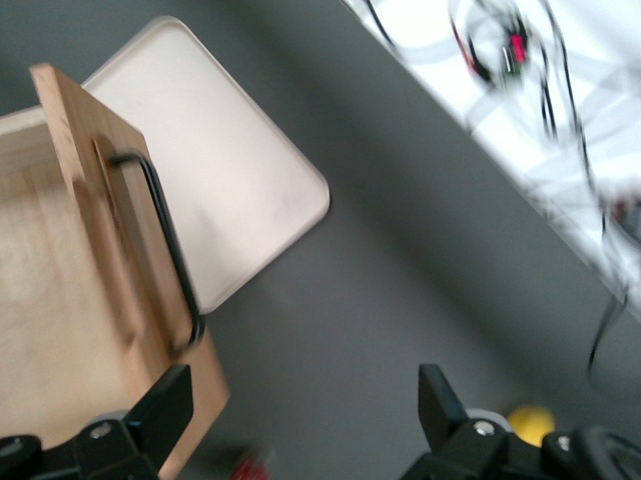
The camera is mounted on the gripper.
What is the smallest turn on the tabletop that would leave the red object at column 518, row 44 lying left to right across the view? 77 degrees
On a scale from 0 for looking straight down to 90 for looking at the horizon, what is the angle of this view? 2 degrees
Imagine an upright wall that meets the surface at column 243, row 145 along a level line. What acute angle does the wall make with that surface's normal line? 1 degree
